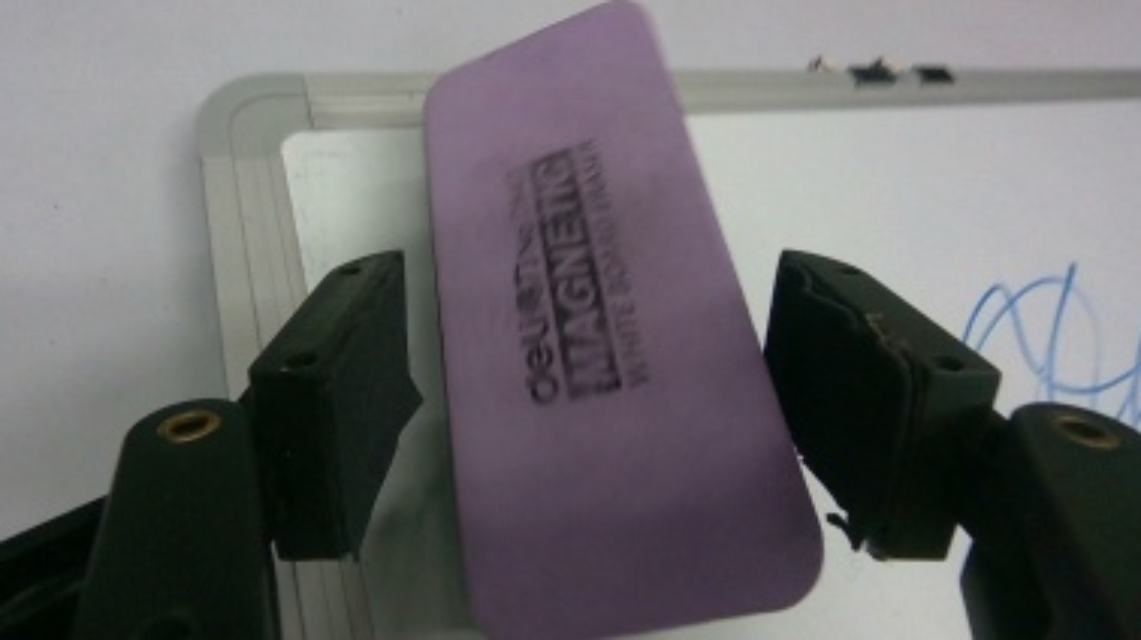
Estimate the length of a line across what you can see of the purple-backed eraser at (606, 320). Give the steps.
Physical span ≈ 4.3 cm
Edges: (444, 346), (739, 299)
Span in pixels = √((739 - 444)² + (346 - 299)²) = 299 px
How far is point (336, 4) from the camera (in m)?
0.195
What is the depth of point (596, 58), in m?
0.118
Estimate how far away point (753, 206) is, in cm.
18.5
